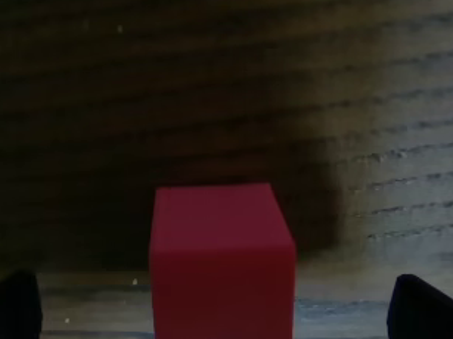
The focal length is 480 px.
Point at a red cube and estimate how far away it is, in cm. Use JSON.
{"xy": [223, 255], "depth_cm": 8.2}
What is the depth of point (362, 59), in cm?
10.7
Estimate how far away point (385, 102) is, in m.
0.110
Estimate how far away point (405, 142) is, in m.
0.113
